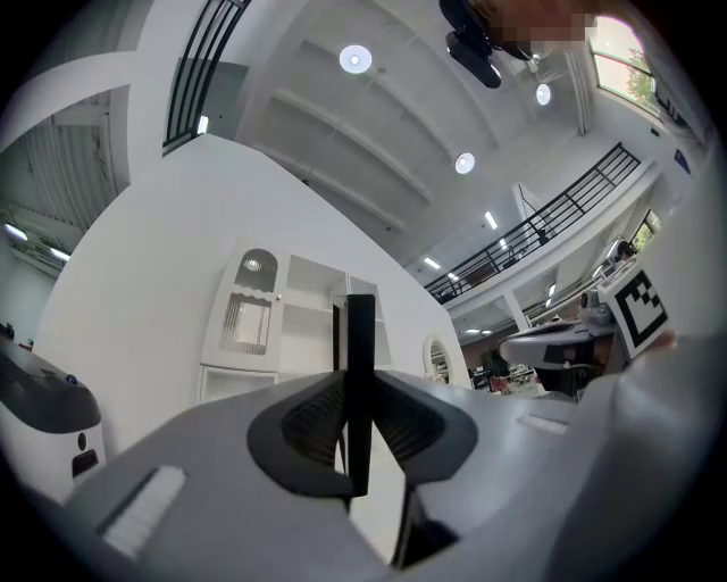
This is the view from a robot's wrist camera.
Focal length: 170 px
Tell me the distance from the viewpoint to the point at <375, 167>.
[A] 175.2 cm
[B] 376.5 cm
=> [B] 376.5 cm
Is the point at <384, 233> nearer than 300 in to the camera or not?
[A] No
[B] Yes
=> [B] Yes
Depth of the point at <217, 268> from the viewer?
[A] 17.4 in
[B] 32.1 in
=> [B] 32.1 in
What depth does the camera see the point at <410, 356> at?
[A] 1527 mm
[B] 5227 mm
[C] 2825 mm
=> [A] 1527 mm
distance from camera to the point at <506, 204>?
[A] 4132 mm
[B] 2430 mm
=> [A] 4132 mm
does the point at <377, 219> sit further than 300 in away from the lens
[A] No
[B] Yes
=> [A] No
